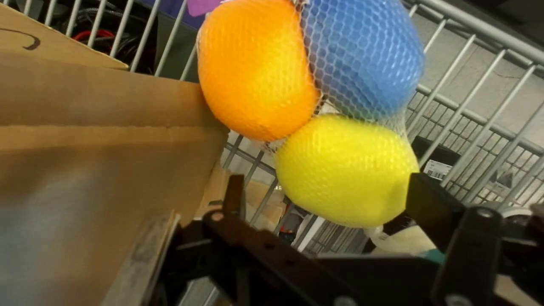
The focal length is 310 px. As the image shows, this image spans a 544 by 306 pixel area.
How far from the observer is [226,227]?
0.109 meters

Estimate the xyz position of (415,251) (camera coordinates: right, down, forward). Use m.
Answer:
(0.085, 0.058, 0.185)

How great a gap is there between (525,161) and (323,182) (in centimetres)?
80.8

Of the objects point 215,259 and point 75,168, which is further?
point 75,168

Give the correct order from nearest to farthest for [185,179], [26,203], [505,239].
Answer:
[505,239] → [26,203] → [185,179]

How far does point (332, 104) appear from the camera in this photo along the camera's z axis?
0.554 feet

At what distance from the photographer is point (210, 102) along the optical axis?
18.4 cm

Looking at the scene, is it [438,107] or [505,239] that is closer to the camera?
[505,239]

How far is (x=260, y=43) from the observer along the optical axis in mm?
161

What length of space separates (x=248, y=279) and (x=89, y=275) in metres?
0.132

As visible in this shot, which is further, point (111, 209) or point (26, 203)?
point (111, 209)

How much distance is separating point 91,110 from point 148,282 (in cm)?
9.1

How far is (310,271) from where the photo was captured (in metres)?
0.080

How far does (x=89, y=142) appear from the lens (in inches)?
5.67

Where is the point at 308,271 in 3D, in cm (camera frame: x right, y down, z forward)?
(0.9, 3.1, 8.0)

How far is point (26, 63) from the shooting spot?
0.113 meters

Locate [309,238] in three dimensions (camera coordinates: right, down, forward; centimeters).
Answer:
(2.8, 6.3, 22.9)

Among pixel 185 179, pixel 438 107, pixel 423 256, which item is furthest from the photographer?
pixel 438 107

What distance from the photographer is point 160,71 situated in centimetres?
23.7

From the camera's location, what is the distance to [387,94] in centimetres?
15.9

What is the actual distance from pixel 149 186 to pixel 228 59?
0.090 metres

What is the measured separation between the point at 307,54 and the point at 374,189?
0.266 feet

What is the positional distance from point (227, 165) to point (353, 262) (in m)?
0.164
